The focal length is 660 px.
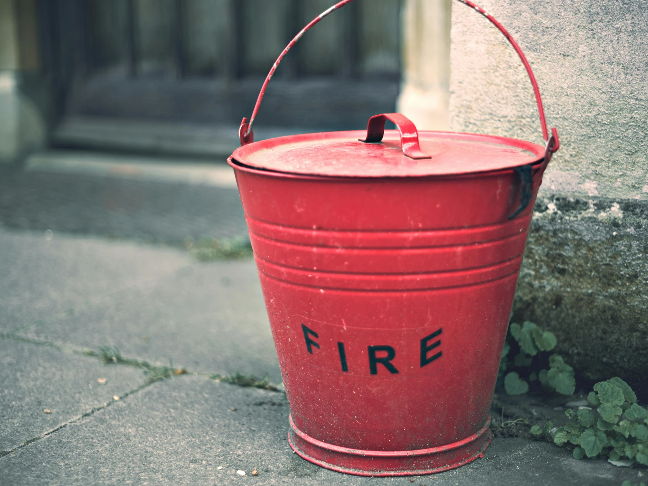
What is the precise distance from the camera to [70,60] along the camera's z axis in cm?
550

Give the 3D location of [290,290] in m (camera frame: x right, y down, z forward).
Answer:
(-0.08, 0.12, 1.62)

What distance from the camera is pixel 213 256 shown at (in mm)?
3581

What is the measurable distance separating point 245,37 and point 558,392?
145 inches

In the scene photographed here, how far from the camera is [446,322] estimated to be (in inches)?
61.7

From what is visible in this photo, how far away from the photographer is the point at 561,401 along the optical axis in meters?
2.04

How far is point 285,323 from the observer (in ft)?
5.53

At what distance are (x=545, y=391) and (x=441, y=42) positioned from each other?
84.3 inches

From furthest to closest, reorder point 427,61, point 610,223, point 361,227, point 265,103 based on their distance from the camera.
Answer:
point 265,103 > point 427,61 > point 610,223 > point 361,227

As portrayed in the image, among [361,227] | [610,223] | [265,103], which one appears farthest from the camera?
[265,103]

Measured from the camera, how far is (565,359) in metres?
2.09

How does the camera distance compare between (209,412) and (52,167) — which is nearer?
(209,412)

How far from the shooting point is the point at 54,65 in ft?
18.0

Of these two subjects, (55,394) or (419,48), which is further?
(419,48)

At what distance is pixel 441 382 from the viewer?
1.62 meters

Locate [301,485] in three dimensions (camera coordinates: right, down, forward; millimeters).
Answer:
(-56, 605, 1650)

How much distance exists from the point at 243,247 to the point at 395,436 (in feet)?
7.07

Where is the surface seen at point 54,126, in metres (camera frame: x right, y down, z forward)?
(-2.28, -0.99, 5.61)

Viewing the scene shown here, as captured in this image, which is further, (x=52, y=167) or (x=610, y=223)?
(x=52, y=167)

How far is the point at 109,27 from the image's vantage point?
17.4 feet

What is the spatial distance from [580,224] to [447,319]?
2.30 feet

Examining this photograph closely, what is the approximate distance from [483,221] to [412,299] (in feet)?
0.79

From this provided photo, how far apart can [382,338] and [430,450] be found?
0.35 metres
